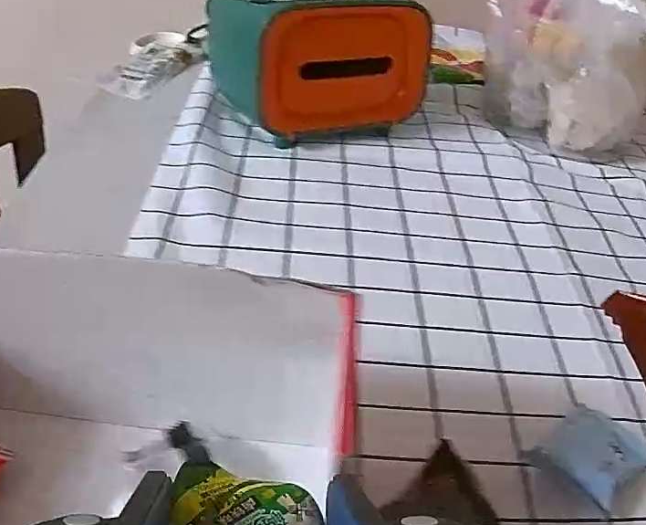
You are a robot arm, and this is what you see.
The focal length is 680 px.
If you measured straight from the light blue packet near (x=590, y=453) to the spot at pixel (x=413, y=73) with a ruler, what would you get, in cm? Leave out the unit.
43.4
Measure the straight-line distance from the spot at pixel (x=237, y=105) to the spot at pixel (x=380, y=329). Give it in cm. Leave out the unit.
31.1
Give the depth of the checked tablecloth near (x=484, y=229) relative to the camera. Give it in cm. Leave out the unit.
56.6
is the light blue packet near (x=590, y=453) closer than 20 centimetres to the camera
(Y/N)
N.
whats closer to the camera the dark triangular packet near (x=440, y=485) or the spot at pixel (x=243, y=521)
spot at pixel (x=243, y=521)
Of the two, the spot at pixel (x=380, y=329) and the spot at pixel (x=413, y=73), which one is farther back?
spot at pixel (x=413, y=73)
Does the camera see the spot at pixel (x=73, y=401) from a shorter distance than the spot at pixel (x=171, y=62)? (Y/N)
Y.
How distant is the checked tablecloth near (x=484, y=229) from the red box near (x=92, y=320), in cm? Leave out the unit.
35.5
